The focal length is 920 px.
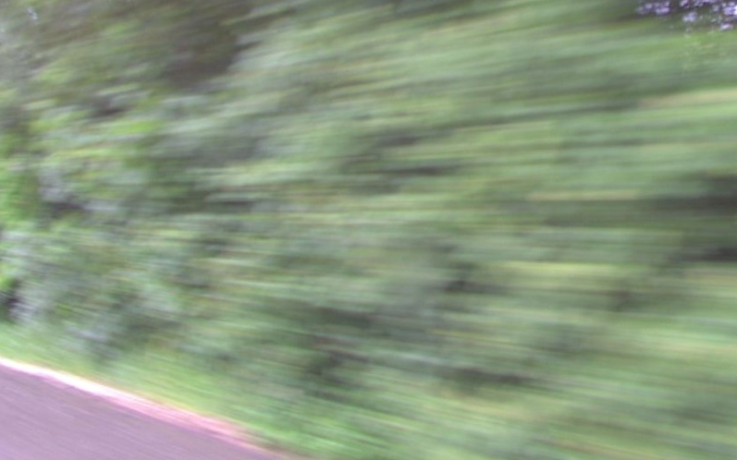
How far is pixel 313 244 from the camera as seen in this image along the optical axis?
6274 millimetres

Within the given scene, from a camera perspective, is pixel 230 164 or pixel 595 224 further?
pixel 230 164

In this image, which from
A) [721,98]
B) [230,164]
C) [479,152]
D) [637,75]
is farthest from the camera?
[230,164]

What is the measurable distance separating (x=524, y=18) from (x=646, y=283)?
1.69m

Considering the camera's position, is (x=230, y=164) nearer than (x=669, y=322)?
No

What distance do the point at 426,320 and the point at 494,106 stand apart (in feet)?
4.32

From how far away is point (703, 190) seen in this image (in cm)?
339

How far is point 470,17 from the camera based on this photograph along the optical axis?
14.5ft

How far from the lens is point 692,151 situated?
337 centimetres

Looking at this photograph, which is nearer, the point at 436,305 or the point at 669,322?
the point at 669,322

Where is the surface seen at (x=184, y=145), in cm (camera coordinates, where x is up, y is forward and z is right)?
(55, 635, -118)

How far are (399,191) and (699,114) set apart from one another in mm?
1826

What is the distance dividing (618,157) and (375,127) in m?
1.24

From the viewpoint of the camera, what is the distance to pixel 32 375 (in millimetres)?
10781

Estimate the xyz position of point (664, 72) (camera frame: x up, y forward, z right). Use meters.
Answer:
(0.60, 3.48, 1.16)

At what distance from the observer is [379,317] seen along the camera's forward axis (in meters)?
5.33

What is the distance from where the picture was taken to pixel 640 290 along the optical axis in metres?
3.70

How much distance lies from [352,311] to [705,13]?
299cm

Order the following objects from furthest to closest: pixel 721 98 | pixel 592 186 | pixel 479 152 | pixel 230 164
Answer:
1. pixel 230 164
2. pixel 479 152
3. pixel 592 186
4. pixel 721 98

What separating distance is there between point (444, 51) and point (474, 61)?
14cm

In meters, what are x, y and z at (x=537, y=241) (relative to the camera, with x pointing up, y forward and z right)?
(-0.05, 3.93, 0.74)

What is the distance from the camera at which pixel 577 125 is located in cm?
374

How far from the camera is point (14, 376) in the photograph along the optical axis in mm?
10724
